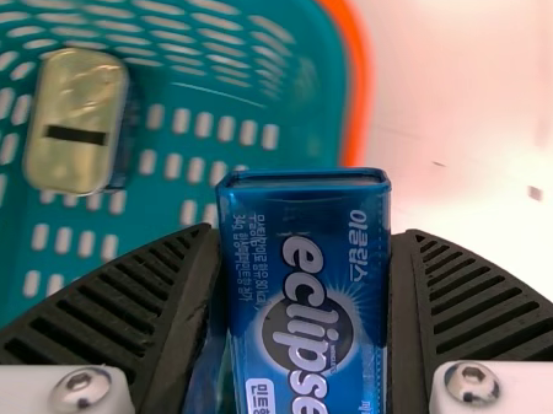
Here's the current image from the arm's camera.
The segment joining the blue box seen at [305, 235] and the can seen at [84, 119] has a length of 28.5 cm.
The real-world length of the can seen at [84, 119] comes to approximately 10.0 cm.
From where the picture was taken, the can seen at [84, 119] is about 33.0 cm away.
